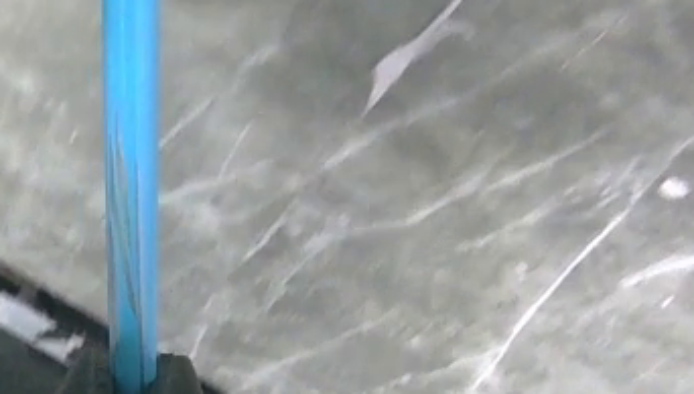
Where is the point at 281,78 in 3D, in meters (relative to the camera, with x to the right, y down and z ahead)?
(-0.019, -0.032, 0.240)

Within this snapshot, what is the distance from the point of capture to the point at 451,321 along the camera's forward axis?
28.1cm

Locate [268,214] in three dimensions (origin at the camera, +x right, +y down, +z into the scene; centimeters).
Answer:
(-2.3, 0.5, 25.8)

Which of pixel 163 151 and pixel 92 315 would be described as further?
pixel 92 315

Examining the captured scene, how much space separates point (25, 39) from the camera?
0.744 ft

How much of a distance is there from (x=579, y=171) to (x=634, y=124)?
1.8 centimetres

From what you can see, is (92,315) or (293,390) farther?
(293,390)

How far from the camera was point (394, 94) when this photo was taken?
24.6cm

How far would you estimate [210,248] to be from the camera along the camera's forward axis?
26.1cm

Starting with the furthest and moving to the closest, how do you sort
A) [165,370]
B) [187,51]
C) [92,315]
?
1. [92,315]
2. [187,51]
3. [165,370]

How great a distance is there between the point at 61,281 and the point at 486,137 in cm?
13.1

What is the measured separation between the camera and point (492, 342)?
0.286m

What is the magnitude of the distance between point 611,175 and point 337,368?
9.9 centimetres

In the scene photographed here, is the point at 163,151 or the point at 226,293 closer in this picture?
the point at 163,151

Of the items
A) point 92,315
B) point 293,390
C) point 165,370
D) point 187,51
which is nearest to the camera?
point 165,370

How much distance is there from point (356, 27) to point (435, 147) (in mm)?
41

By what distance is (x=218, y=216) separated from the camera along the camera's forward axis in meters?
0.256

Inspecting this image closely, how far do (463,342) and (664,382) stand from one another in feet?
0.218

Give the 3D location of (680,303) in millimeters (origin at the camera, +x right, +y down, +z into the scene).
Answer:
(98, 33, 287)

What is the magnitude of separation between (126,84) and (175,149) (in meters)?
0.140

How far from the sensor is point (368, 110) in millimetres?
248

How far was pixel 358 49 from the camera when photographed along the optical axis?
240 millimetres

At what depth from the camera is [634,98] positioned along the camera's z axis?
0.255m
